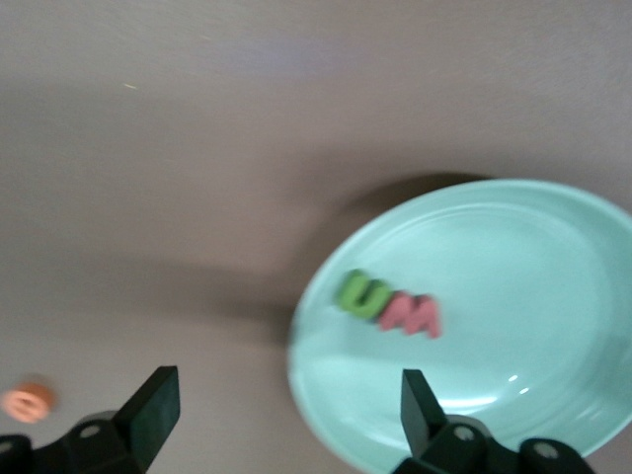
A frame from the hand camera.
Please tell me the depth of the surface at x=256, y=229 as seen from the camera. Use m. 0.207 m, roughly.
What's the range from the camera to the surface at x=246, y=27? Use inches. It's 6.8 in away.
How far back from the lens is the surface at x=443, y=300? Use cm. I'd estimate 21.4 cm.
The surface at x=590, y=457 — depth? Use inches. Roughly 10.1 in.
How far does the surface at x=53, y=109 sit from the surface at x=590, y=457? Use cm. They're about 38.6 cm apart.
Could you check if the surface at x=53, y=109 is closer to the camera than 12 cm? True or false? False
